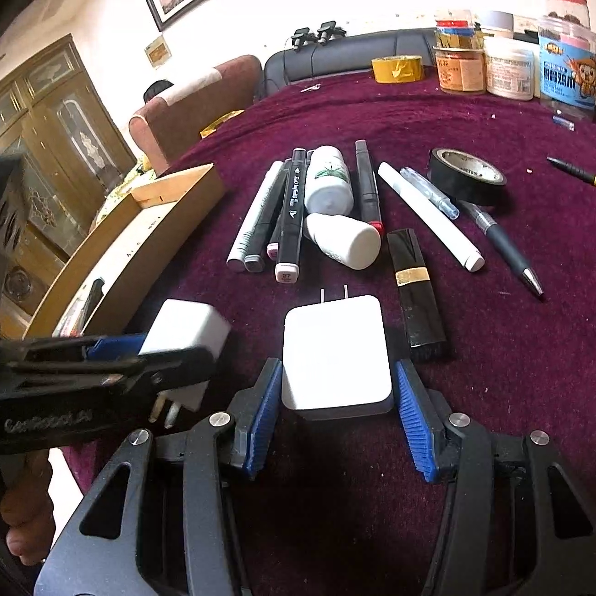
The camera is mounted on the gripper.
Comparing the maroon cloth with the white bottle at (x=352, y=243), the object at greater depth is the white bottle.
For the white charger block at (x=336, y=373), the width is 4.3 centimetres.
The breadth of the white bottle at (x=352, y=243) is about 2.5 centimetres.
